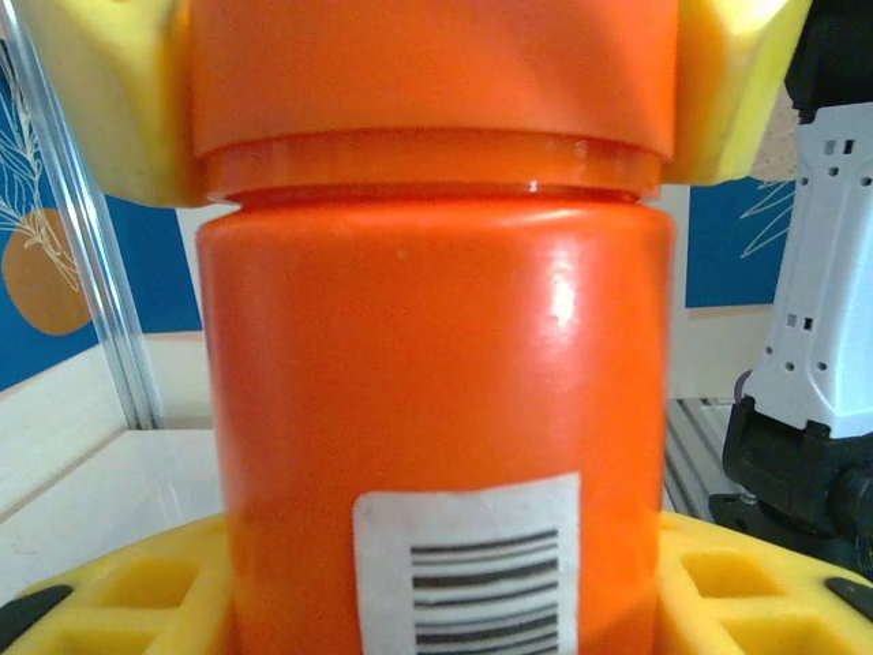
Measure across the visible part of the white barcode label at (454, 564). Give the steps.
Actual span ≈ 2.2 cm
Edges: (356, 564), (579, 564)
Span in the image = 579 - 356 = 223 px
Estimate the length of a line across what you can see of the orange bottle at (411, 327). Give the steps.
Actual span ≈ 4.9 cm
Edges: (208, 327), (666, 327)
Span in the image = 666 - 208 = 458 px
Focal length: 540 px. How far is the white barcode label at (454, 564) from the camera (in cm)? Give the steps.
Depth = focal length * actual span / span in the image = 540 * 2.2 / 223 = 5.3 cm
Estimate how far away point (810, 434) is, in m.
0.33
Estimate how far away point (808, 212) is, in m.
0.32
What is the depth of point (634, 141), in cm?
5.2
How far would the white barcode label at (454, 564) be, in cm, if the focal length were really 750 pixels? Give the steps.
Depth = focal length * actual span / span in the image = 750 * 2.2 / 223 = 7.4 cm
